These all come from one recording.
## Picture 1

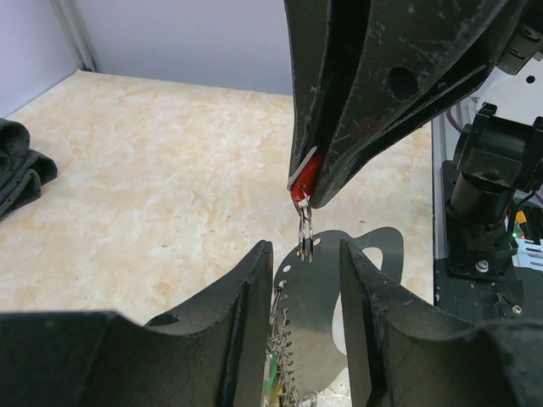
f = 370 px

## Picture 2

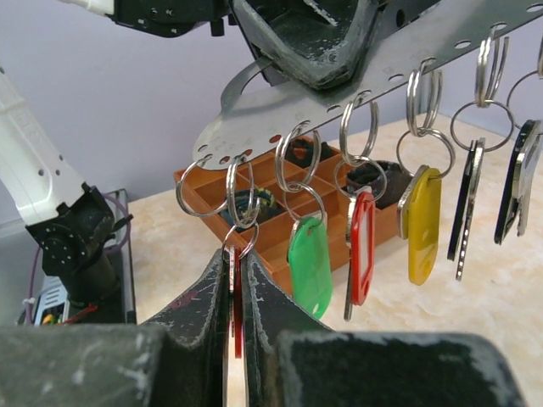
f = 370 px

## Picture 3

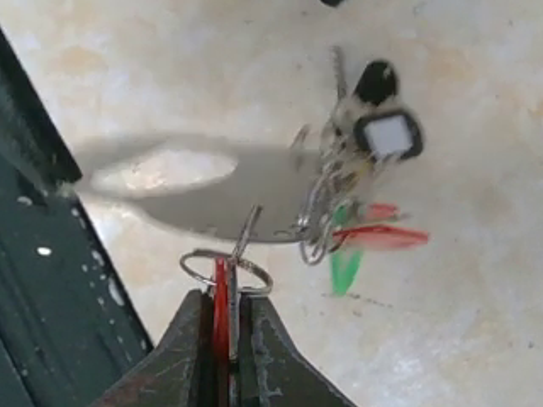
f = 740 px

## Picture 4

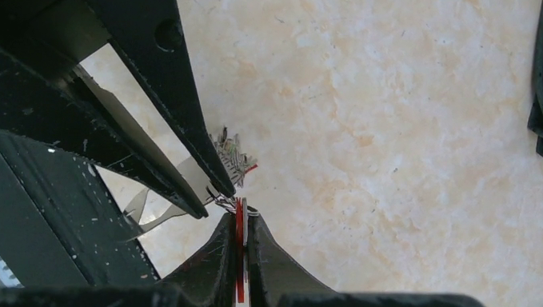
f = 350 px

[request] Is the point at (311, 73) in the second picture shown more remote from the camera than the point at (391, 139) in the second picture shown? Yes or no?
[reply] no
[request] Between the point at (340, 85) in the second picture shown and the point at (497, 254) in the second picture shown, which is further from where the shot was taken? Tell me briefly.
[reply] That would be the point at (497, 254) in the second picture shown.
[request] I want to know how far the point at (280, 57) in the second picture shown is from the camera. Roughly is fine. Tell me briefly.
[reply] Depth: 0.15 meters.
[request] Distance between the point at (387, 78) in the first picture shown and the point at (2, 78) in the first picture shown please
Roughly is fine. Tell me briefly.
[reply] Close to 0.79 meters.
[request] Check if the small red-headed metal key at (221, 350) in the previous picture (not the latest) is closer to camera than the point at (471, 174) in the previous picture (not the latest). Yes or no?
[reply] yes
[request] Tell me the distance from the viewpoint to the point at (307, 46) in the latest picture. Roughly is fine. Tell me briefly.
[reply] 0.37 meters.
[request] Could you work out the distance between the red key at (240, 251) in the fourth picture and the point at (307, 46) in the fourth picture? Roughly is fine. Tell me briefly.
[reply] I'd say 0.31 meters.
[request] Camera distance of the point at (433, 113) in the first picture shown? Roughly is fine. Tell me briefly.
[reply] Around 0.13 meters.
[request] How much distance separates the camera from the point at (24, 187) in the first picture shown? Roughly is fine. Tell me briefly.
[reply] About 0.49 meters.
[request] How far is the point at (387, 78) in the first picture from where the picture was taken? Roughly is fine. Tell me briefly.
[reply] Depth: 0.08 meters.
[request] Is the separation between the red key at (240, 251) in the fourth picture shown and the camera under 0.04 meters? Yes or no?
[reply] no
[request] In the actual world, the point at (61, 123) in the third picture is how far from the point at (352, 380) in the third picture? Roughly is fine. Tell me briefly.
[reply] I'd say 0.18 meters.
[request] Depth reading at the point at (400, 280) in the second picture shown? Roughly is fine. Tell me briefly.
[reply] 0.44 meters or so.
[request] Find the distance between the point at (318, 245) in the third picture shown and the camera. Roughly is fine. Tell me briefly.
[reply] Estimated at 0.34 meters.
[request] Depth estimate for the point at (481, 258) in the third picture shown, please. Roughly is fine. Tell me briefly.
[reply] Roughly 0.33 meters from the viewpoint.
